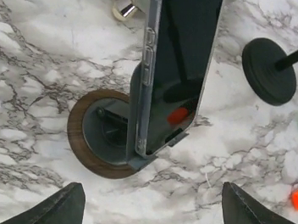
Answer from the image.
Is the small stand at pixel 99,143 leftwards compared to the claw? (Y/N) Y
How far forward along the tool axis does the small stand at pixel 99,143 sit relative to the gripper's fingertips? 0.128 m in the pointing direction.
